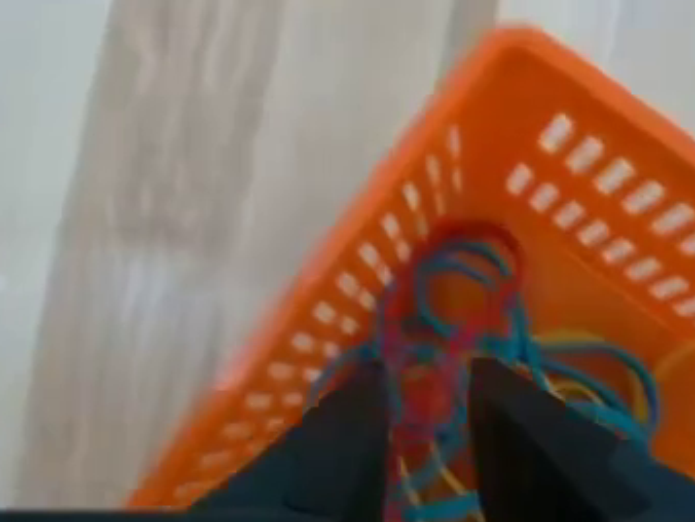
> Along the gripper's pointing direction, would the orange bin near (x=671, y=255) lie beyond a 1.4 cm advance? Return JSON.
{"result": true}
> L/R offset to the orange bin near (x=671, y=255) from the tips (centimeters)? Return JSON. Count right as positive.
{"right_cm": 5.2}
